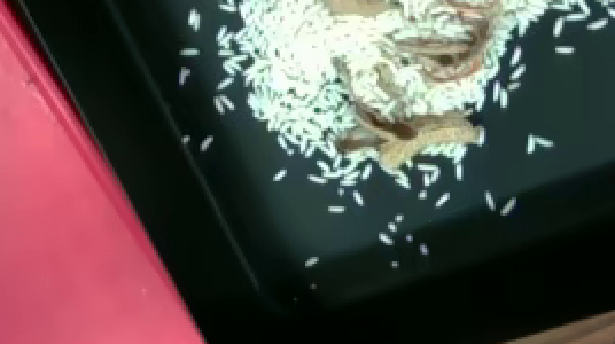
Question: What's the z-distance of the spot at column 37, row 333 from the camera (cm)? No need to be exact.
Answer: 31 centimeters.

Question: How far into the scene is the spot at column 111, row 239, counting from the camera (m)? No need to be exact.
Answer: 0.29 meters.

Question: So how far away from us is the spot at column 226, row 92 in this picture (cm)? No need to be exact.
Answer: 26 centimeters.

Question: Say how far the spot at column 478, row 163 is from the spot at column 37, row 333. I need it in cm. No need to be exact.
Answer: 19 centimeters.

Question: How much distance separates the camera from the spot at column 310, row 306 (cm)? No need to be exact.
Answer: 29 centimeters.

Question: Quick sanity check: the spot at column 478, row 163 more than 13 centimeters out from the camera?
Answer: Yes.

